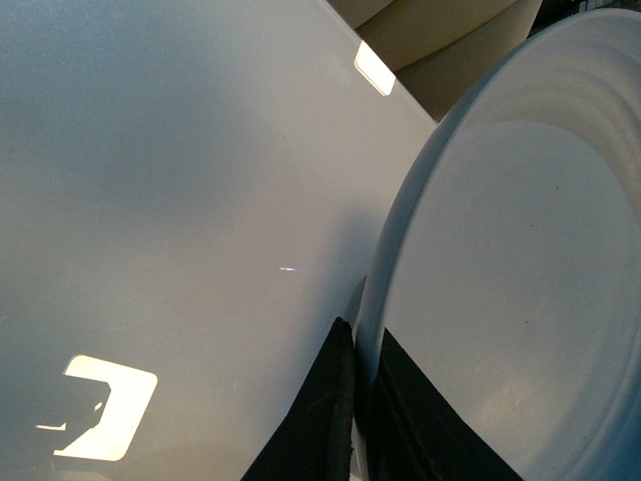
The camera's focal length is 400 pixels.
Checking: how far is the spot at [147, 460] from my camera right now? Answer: The depth is 33.7 centimetres.
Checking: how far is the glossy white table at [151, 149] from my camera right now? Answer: The depth is 35.5 centimetres.
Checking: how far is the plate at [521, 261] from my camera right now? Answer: The depth is 14.2 centimetres.
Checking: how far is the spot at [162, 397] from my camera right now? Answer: The depth is 34.7 centimetres.
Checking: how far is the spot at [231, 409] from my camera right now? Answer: The depth is 38.8 centimetres.
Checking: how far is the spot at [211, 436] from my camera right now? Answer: The depth is 37.4 centimetres.
